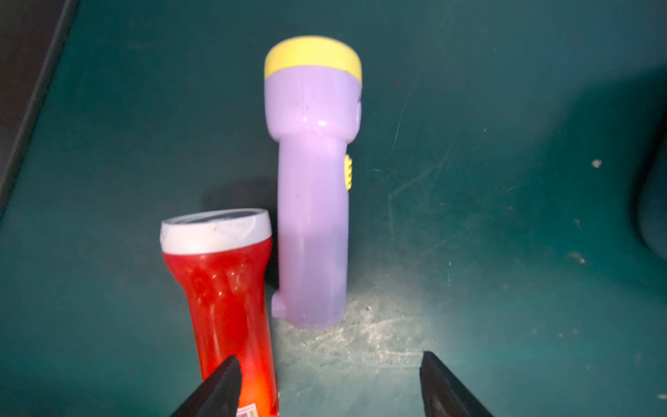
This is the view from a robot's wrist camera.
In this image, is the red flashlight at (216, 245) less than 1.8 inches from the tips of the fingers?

no

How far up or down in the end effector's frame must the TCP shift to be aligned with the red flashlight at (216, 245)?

1.4 inches up

